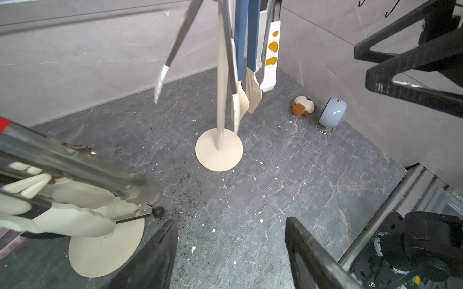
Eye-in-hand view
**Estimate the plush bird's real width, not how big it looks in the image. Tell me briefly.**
roughly 73 millimeters

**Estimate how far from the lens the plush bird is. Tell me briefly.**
It's about 569 millimeters away.

